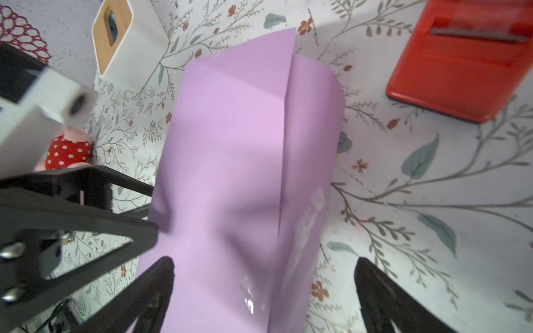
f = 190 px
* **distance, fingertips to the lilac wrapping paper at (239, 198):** 3.9 cm.
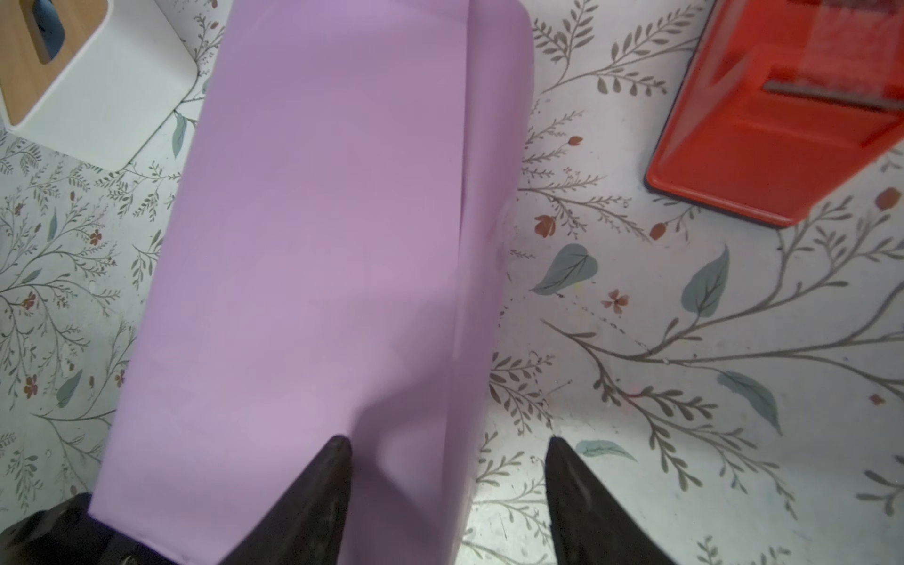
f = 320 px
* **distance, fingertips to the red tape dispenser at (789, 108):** 14.2 cm.
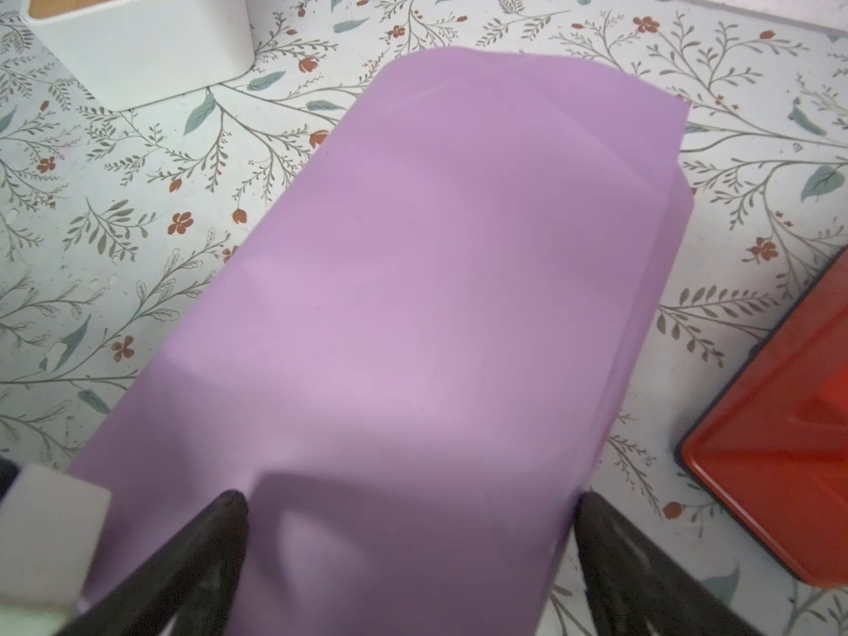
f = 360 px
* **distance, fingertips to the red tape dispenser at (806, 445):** 12.6 cm.
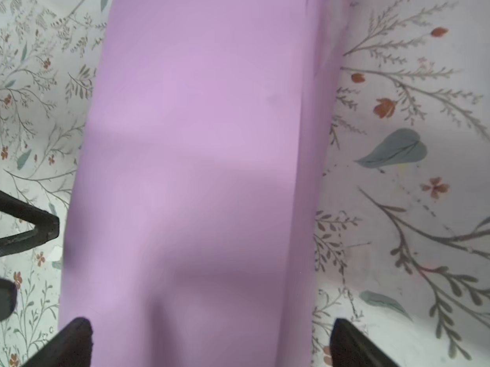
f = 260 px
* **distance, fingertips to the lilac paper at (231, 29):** 11.3 cm.
